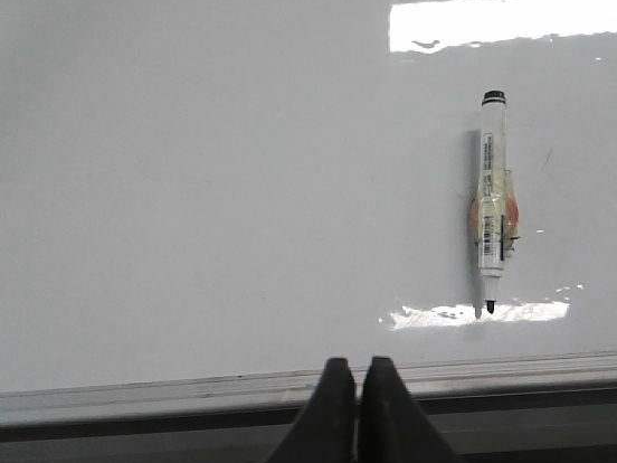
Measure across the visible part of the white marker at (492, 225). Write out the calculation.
Real size ~ 13.1 cm
Endpoints: (490, 92), (494, 304)
Apparent size = sqrt((494 - 490)**2 + (304 - 92)**2) = 212 px
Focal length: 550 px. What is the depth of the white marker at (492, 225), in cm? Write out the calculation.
Depth = focal length * real size / apparent size = 550 * 13.1 / 212 = 34.0 cm
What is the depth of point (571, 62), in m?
0.38
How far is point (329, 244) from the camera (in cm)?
34.6
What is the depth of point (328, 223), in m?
0.35
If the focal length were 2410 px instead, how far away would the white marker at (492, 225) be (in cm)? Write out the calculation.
Depth = focal length * real size / apparent size = 2410 * 13.1 / 212 = 148.9 cm
